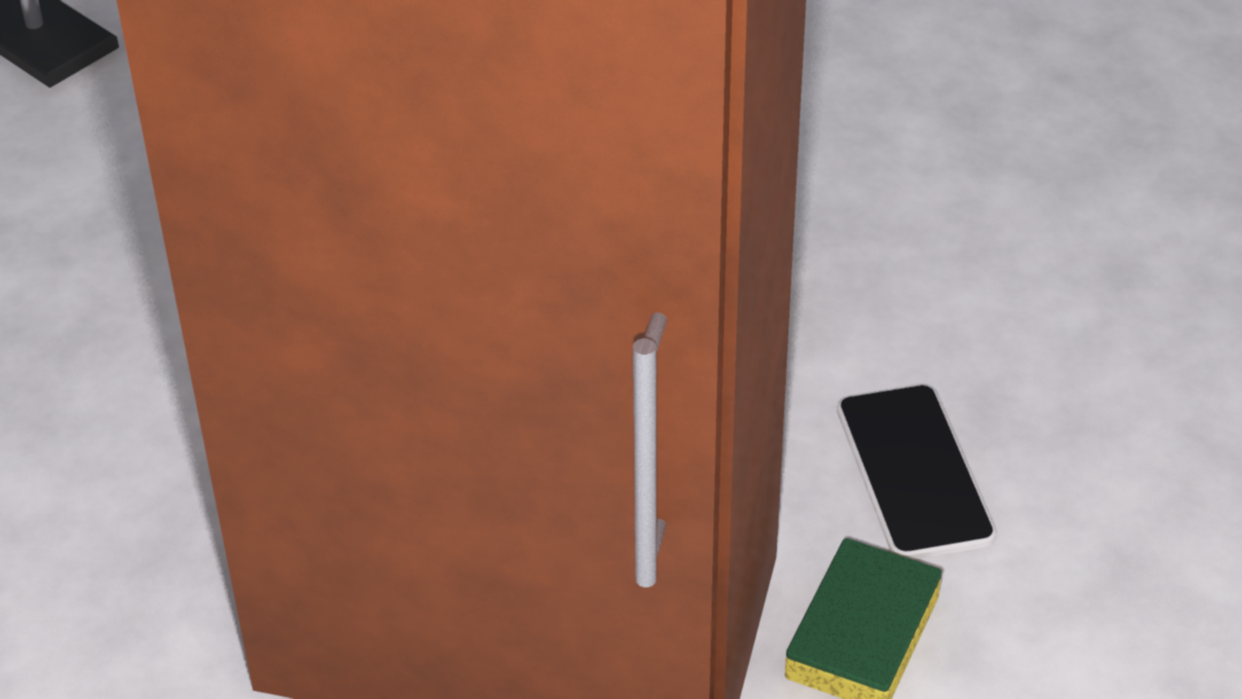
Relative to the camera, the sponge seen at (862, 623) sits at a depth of 1.44 meters.
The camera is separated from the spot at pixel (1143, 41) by 1.89 meters.
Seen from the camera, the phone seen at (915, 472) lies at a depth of 1.55 meters.
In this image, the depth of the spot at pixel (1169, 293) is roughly 1.69 meters.
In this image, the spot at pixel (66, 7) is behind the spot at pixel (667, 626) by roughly 0.62 meters.
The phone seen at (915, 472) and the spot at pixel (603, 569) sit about 0.35 meters from each other.
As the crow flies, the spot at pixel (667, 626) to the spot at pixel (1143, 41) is 0.82 meters.
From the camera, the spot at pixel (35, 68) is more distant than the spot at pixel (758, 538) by 0.47 meters.
